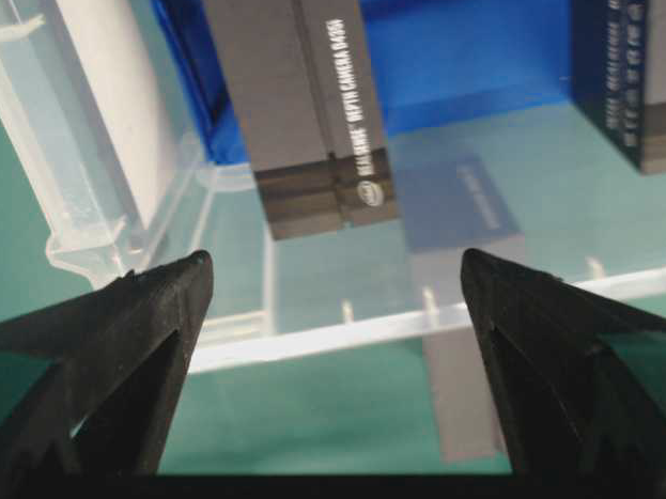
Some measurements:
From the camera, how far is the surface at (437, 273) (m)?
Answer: Somewhere near 0.260 m.
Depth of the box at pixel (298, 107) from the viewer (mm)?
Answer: I'd estimate 254 mm.
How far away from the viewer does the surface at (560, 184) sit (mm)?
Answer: Roughly 297 mm from the viewpoint.
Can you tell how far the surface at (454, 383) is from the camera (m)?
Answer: 0.354 m, roughly.
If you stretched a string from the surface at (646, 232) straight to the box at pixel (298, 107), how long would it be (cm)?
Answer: Approximately 13.9 cm.
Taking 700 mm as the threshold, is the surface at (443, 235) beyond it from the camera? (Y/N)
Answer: N
